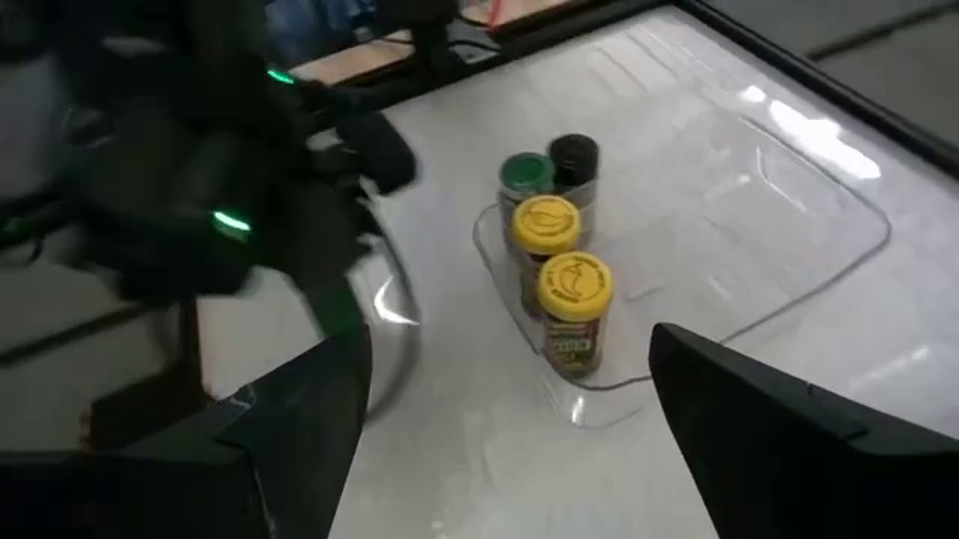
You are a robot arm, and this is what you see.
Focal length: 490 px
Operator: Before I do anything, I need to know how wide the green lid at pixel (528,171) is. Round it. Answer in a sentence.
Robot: Measured across, the green lid at pixel (528,171) comes to 4 centimeters.
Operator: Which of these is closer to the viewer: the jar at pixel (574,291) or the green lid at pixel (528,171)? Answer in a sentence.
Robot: Between the jar at pixel (574,291) and the green lid at pixel (528,171), the one more in the foreground is the jar.
